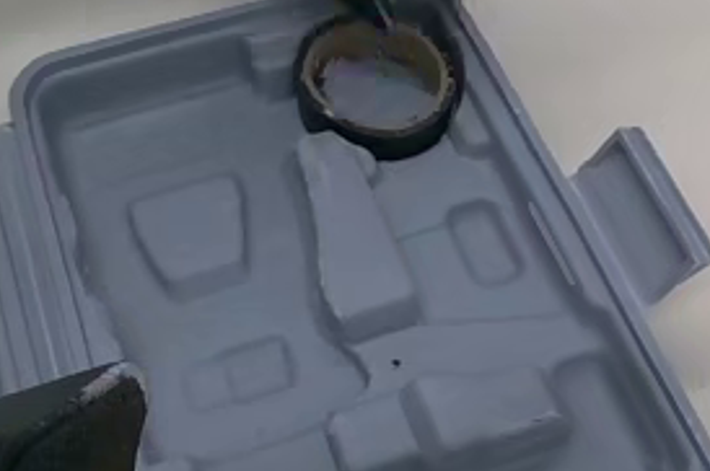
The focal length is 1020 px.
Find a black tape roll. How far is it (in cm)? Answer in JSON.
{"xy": [421, 47], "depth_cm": 26.6}
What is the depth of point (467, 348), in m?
0.23
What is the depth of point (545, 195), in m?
0.24
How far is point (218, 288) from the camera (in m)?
0.24
